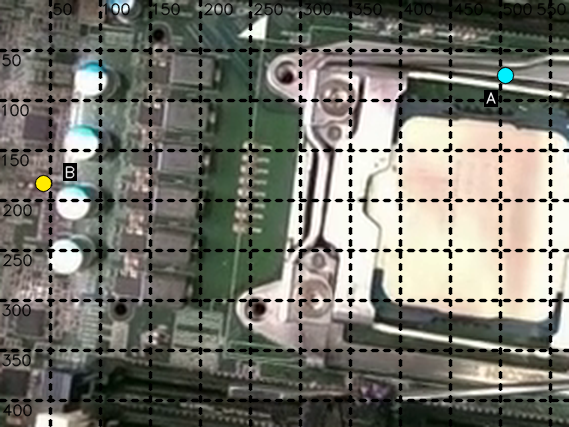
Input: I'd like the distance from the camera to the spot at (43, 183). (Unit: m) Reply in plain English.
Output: 0.20 meters, roughly.
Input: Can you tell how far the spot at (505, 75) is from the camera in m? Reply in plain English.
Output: 0.19 meters, roughly.
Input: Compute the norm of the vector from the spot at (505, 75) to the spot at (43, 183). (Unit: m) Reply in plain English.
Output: Estimated: 0.11 meters.
